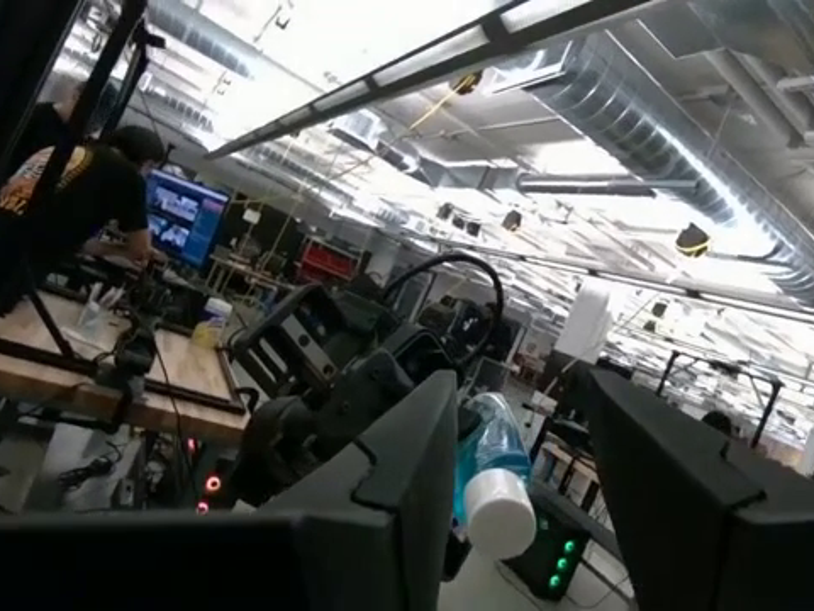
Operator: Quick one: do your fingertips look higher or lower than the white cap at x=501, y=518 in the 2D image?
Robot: higher
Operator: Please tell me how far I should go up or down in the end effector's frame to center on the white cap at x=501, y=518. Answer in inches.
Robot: 2.8 in down
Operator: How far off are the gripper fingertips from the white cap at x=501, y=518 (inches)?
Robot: 3.3 in
